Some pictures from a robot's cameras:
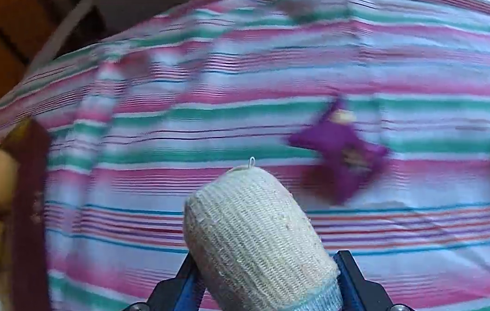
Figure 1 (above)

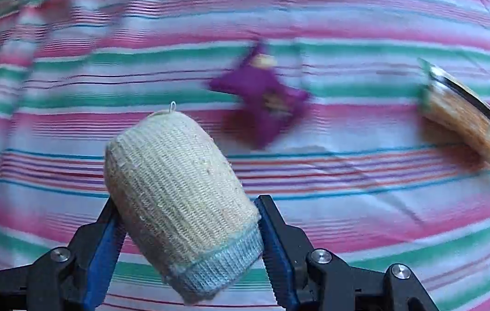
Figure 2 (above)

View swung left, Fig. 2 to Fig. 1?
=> yes
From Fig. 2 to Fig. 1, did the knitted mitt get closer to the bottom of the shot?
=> yes
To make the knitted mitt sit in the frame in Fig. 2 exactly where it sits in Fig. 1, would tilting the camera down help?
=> no
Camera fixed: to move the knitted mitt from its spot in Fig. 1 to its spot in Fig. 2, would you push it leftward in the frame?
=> yes
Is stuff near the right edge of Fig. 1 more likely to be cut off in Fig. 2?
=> no
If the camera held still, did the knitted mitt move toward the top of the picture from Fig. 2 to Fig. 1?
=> no
